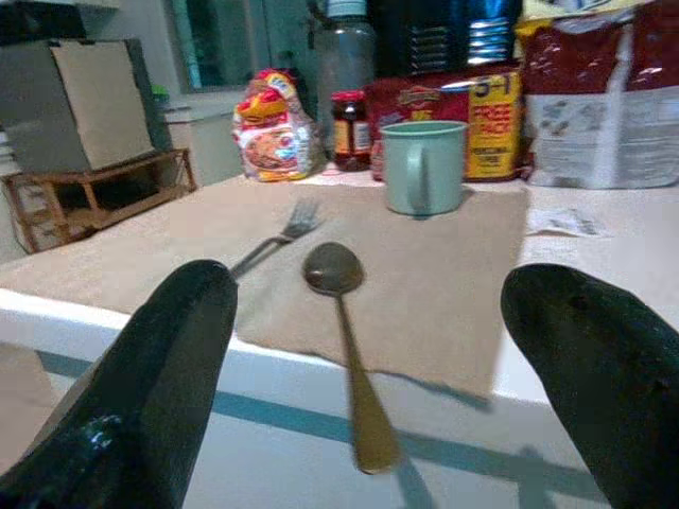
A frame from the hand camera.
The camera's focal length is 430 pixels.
depth to the surface at x=610, y=231 (meters): 0.348
closest to lens, the surface at x=22, y=294 or the surface at x=413, y=358: surface at x=413, y=358
measured depth of the surface at x=395, y=261 (meters): 0.326
farther item, the surface at x=616, y=440 vs the surface at x=251, y=428: surface at x=251, y=428
sensor-to-surface at x=572, y=148 distance (meters): 0.444
the surface at x=610, y=231 ↔ the surface at x=395, y=261 distance (meters): 0.181
